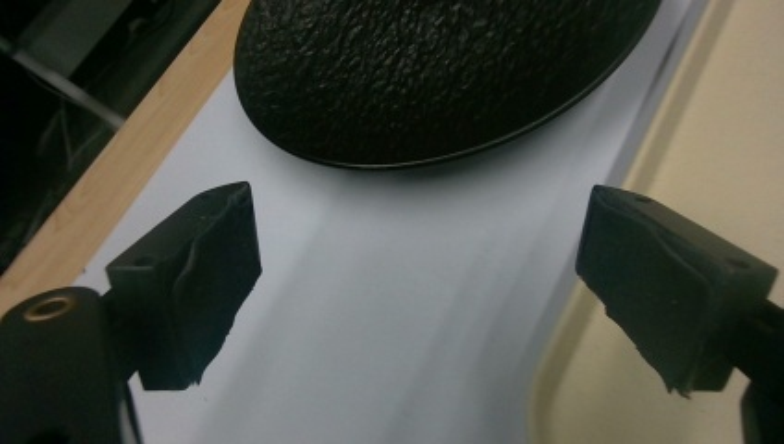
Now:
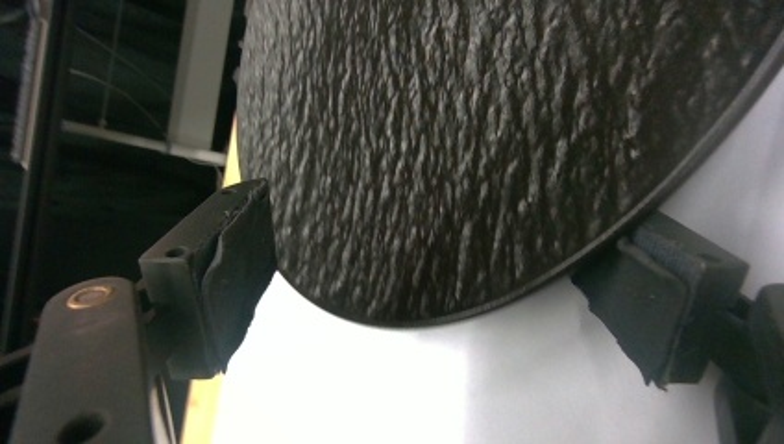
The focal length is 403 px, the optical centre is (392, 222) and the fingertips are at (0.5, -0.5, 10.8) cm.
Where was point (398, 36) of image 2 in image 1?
[410, 18]
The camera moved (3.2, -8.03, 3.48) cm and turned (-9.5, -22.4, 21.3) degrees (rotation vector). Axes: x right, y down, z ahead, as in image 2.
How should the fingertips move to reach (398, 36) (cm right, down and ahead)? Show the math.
Match in image 1: (410, 18)
Lens distortion: small
Corrected for the turn = (410, 18) rotated by (9.5, 22.4, -21.3) degrees = (479, -113)
Parallax in y = -113 - 36 = -149 px
Pixels from centre = -113 - 222 = -335 px
Depth = (focal length × move down - pixels from centre × move ahead) / parallax = (403 × (-8.03) - (-335) × 3.48) / (-149) = (-3236.09 - (-1165.8)) / (-149) = -2070.29 / (-149) = 13.9 cm
Right of the camera = (x - centre x) × depth / focal length = (398 - 392) × 13.9 / 403 = 0.2 cm
Down from the camera = (y - centre y) × depth / focal length = (36 - 222) × 13.9 / 403 = -6.4 cm
Offset = (right, down, depth) - fingertips = (0.2, -6.4, 13.9) - (0.5, -0.5, 10.8) = (-0.3, -5.9, 3.1) cm
Between the fingers? no
